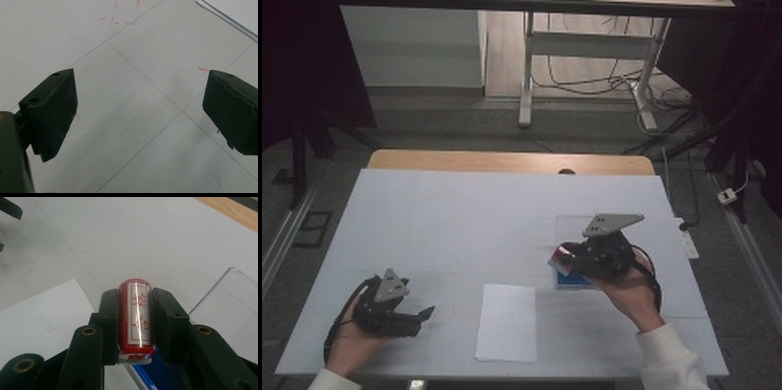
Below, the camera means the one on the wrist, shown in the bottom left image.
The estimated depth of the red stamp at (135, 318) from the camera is 9.2 centimeters.
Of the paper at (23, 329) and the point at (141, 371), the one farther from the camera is the paper at (23, 329).
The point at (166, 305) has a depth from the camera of 8.5 centimeters.
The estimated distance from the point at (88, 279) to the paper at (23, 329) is 11.4 centimeters.
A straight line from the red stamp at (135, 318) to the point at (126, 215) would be 32.4 centimeters long.
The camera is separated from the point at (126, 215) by 36.4 centimeters.
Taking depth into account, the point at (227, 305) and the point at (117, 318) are 22.1 centimeters apart.
